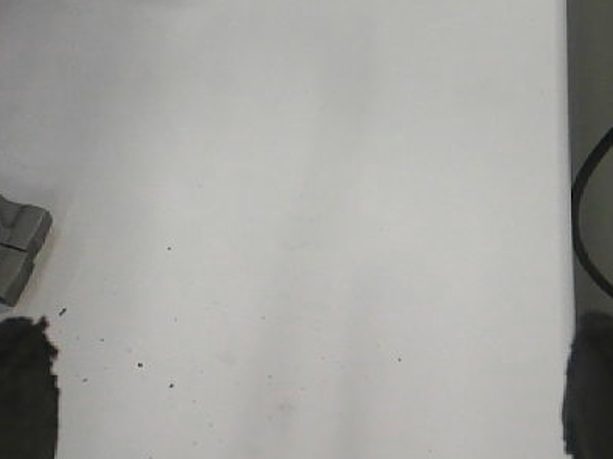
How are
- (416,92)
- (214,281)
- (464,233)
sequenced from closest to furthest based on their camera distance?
1. (214,281)
2. (464,233)
3. (416,92)

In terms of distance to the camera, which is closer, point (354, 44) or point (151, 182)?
point (151, 182)

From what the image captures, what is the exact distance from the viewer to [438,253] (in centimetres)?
31.9

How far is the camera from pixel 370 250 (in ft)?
1.037

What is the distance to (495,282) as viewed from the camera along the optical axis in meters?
0.315

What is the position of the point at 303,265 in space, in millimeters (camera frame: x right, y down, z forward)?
(-1, 15, 310)

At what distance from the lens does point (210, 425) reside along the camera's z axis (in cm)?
27.9

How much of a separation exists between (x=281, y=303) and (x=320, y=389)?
0.037m

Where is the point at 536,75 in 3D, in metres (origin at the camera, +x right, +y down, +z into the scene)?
(0.111, -0.075, 0.366)

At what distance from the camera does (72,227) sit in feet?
1.008

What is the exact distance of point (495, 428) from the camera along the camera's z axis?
289mm

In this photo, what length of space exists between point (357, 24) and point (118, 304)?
0.586ft

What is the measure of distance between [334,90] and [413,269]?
94 millimetres

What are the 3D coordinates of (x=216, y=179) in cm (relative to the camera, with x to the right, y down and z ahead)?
(-3.8, -2.2, 32.4)

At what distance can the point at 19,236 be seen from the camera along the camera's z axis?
11.43 inches

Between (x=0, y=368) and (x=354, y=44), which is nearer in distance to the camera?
(x=0, y=368)

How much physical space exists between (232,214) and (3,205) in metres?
0.089

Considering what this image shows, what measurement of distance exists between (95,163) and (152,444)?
11.9 centimetres

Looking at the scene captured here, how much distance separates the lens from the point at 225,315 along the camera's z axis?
0.298 m

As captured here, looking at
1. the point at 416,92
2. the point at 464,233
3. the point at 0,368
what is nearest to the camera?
the point at 0,368

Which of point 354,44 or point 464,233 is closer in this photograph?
point 464,233

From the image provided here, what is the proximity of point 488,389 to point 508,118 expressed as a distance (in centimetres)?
12.9

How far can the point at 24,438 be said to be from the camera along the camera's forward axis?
9.5 centimetres
